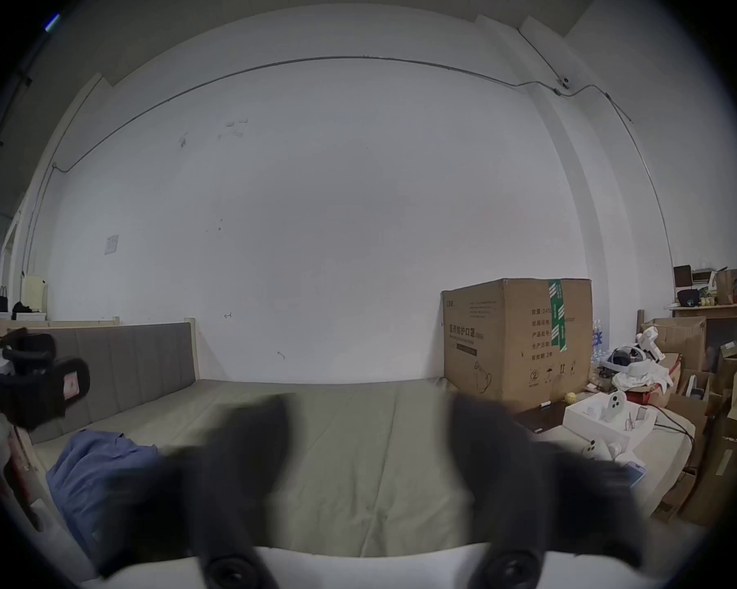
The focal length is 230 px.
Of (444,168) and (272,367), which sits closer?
(272,367)

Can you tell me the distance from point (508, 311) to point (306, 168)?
1.368 metres

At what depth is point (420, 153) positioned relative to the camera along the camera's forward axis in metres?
1.358

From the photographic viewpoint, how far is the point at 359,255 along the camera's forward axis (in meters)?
1.298

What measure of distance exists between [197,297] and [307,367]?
835mm

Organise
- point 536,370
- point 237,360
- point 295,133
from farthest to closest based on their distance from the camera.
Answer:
point 295,133 > point 237,360 > point 536,370

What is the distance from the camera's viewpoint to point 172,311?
1.182 metres

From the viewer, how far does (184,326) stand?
3.551 ft

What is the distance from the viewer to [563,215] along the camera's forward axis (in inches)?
55.33

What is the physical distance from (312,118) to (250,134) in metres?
0.472

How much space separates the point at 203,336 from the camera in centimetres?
119.7

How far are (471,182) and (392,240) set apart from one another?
0.720 meters

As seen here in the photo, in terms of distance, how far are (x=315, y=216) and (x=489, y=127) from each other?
1.577 metres

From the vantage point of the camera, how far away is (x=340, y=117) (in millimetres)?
1351

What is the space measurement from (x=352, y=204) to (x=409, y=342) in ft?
2.852

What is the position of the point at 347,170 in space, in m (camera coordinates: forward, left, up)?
(1.326, 0.128, 0.778)

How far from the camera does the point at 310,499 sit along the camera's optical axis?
35.2 cm

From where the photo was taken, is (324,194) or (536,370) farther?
(324,194)

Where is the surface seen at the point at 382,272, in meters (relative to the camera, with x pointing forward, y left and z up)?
(1.300, -0.077, 0.123)

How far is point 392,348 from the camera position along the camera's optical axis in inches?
50.23

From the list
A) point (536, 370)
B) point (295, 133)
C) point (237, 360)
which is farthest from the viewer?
point (295, 133)

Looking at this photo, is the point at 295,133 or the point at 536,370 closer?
the point at 536,370

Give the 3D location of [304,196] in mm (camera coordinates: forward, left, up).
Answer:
(1301, 390, 598)
